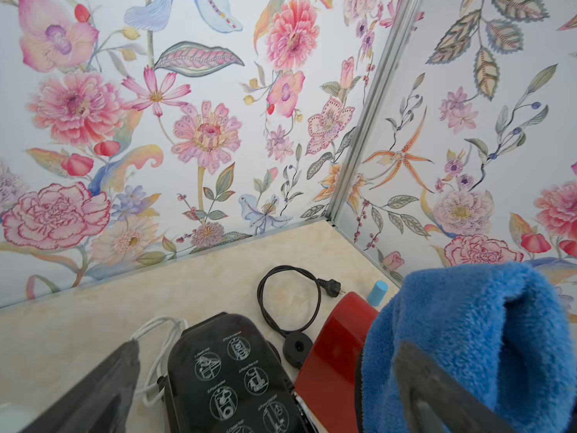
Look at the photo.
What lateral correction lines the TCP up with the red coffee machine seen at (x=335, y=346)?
0.096 metres right or so.
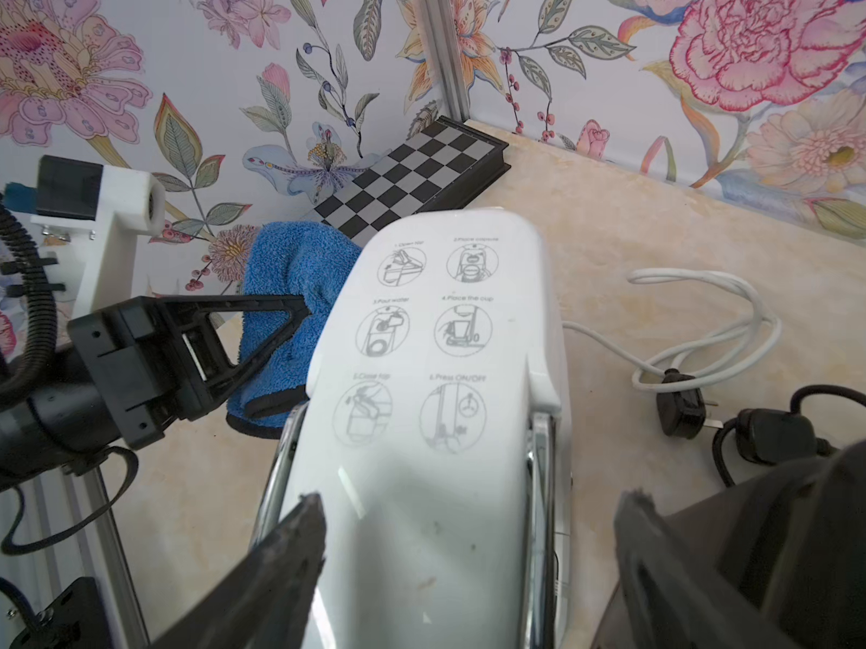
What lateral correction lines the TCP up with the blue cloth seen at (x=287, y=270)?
0.119 metres left or so.
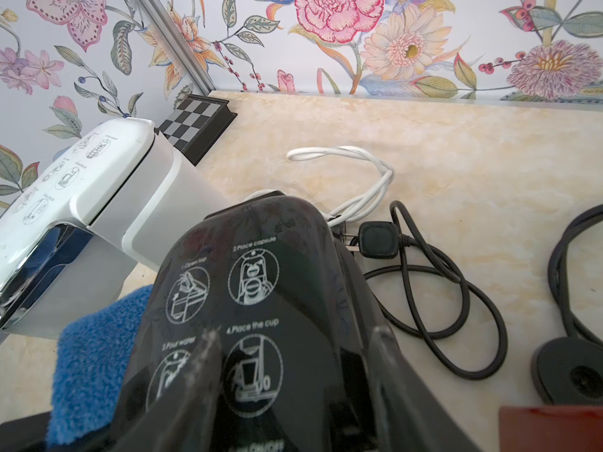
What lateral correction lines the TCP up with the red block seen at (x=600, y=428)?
0.137 metres right or so.
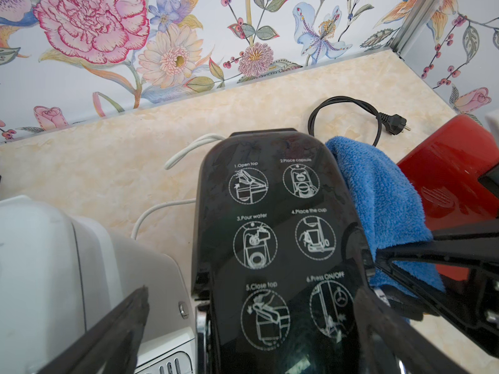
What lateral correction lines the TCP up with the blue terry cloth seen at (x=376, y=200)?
0.095 metres right or so.
